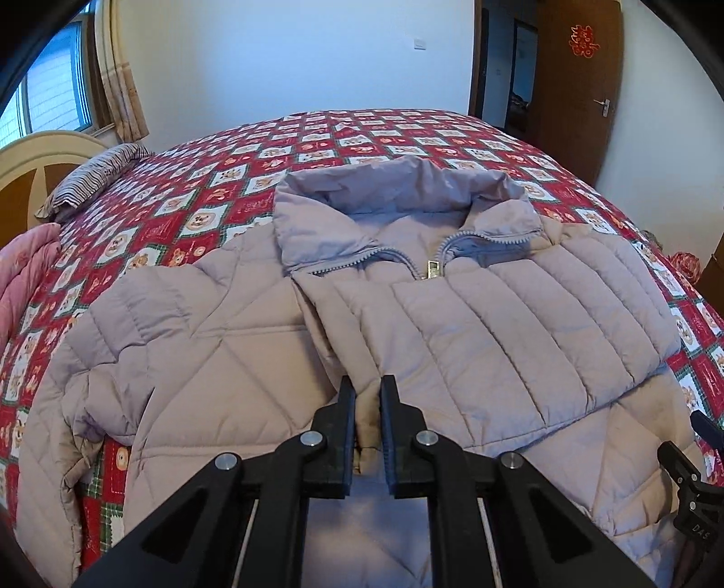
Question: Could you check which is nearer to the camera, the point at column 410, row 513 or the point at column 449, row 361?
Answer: point at column 410, row 513

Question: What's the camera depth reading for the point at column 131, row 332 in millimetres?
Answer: 178

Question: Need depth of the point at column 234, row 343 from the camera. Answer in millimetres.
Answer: 177

